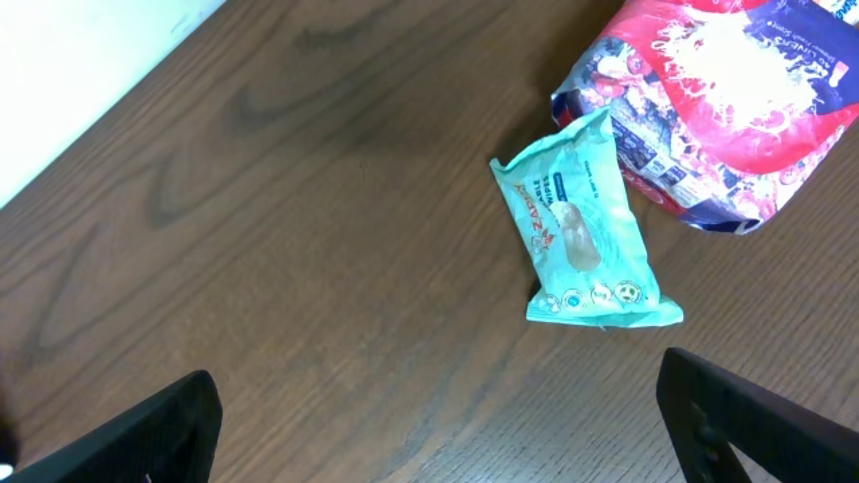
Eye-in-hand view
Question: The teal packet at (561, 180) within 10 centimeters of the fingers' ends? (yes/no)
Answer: no

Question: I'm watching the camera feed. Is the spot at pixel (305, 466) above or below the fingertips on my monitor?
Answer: below

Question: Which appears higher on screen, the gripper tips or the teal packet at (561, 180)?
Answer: the teal packet at (561, 180)

